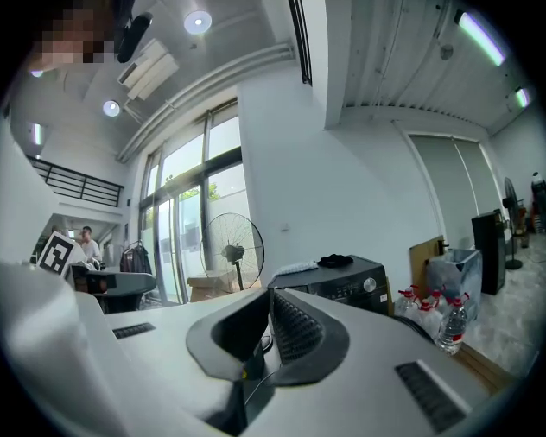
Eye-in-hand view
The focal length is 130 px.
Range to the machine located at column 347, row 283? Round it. 0.49 meters
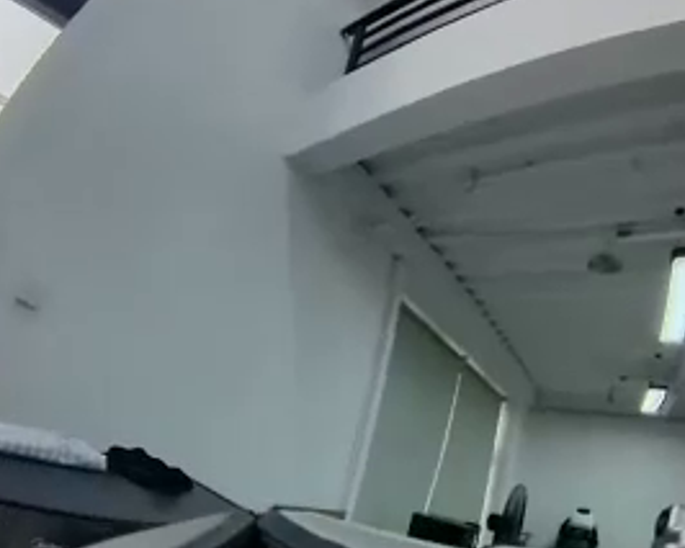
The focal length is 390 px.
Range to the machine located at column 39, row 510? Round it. 0.35 meters
